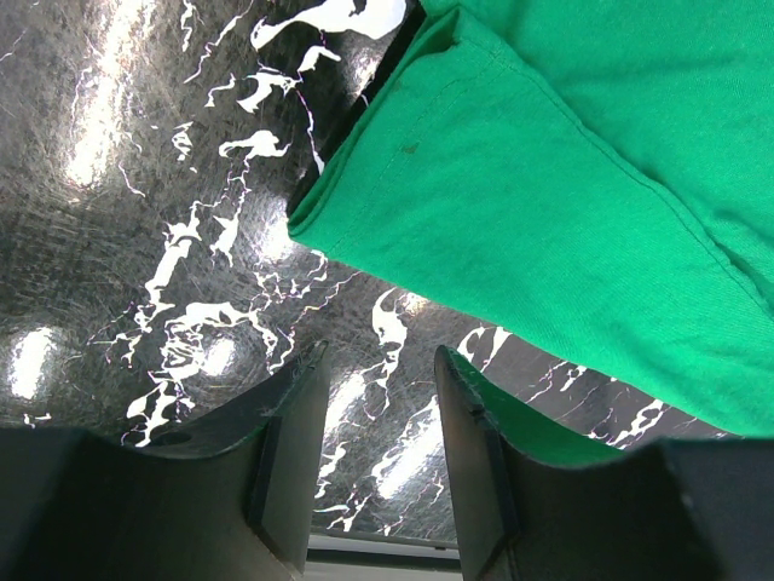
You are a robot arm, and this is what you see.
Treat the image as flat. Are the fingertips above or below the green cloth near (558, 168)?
below
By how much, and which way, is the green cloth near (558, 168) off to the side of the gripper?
right by 2.8 inches
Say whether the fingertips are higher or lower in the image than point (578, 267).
lower
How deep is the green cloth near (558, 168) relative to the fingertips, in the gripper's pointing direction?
3.2 inches
